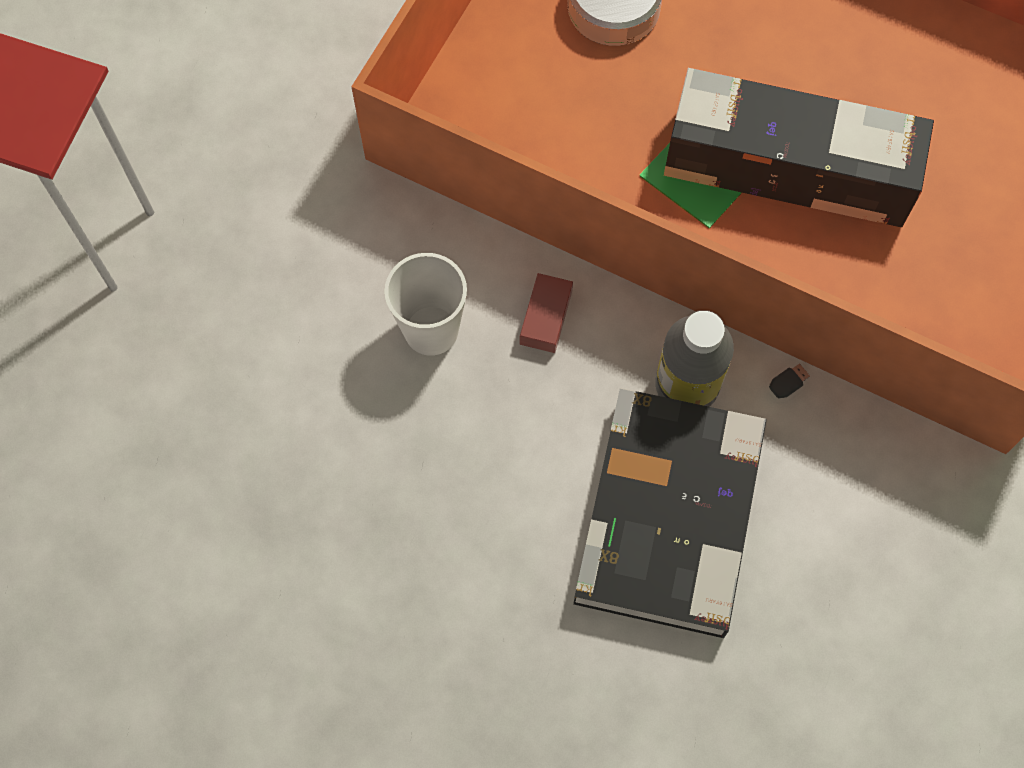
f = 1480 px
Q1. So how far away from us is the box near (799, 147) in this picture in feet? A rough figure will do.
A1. 4 ft

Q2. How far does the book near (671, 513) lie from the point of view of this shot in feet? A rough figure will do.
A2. 4 ft

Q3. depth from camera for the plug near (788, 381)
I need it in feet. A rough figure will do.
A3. 4 ft

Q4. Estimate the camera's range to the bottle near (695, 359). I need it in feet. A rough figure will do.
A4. 4 ft

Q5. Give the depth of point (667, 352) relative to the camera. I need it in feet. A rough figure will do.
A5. 4 ft

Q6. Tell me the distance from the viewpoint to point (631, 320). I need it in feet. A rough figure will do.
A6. 4 ft

